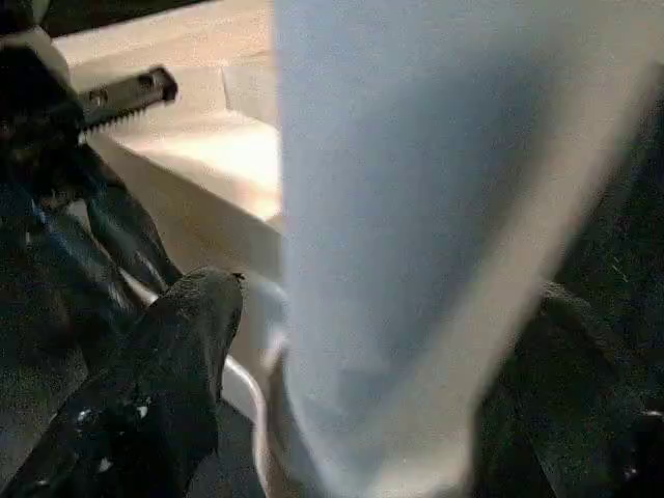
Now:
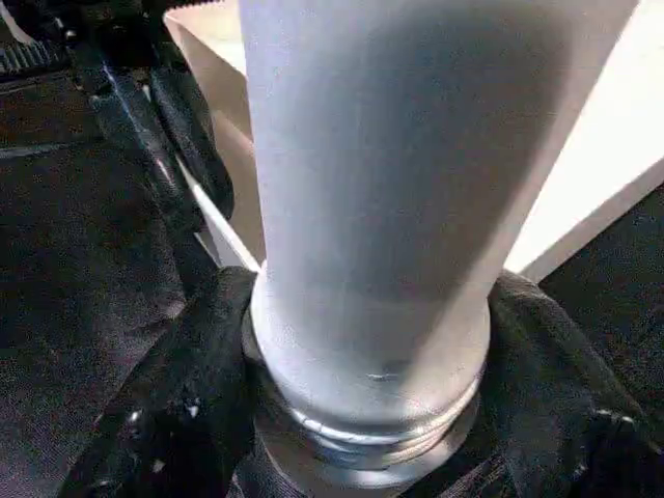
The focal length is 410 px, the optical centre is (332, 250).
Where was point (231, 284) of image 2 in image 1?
on the gripper
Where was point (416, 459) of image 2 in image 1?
out of view
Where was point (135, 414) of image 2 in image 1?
on the gripper
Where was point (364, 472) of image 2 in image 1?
out of view
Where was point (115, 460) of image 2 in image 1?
on the gripper
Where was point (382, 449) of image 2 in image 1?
out of view
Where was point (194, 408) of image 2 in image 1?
on the gripper
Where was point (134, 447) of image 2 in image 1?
on the gripper
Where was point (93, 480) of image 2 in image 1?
on the gripper
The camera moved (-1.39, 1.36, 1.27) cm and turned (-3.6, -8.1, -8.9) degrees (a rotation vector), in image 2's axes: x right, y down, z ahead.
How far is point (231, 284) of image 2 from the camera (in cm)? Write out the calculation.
In image 1: it moves with the camera, so can't triangulate
Depth ≈ 8.3 cm
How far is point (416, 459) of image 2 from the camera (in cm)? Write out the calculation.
In image 1: out of view, so can't triangulate
Depth ≈ 7.9 cm
